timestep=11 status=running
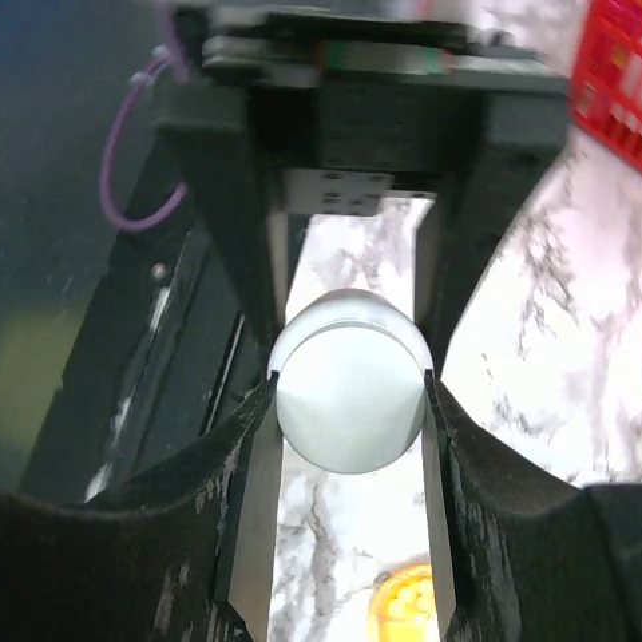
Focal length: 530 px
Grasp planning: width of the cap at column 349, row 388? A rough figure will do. 4 cm
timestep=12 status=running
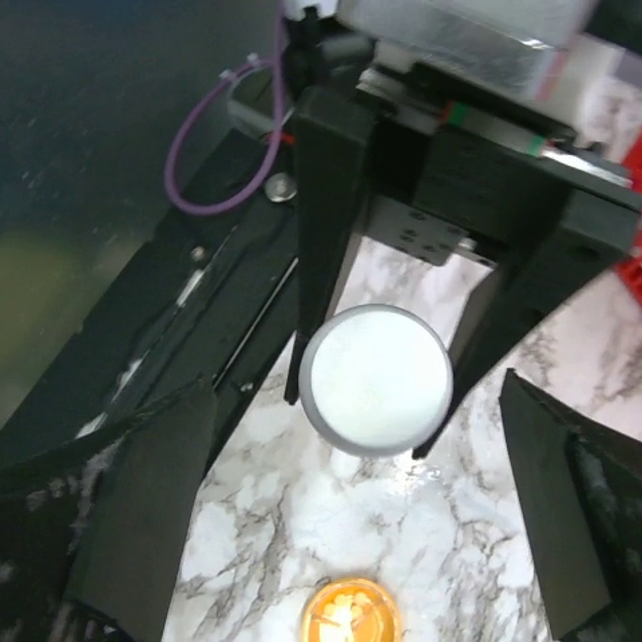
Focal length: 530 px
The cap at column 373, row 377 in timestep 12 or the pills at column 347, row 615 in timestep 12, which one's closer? the cap
